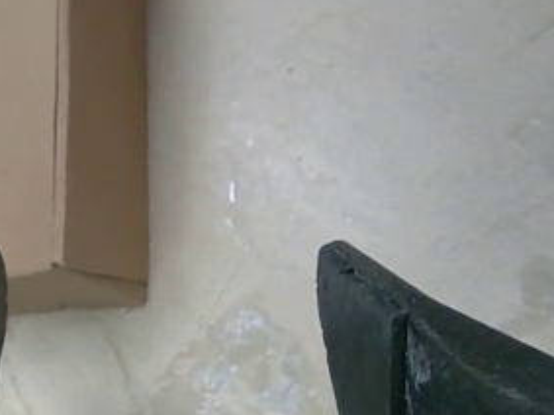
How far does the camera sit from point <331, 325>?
Maybe 13.7cm.
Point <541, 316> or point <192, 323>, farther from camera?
I'd go with point <192, 323>.
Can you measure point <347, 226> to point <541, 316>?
The distance is about 7.6cm.
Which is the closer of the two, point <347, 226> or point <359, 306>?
Point <359, 306>.
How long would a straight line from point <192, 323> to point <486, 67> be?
They're about 15.7cm apart.
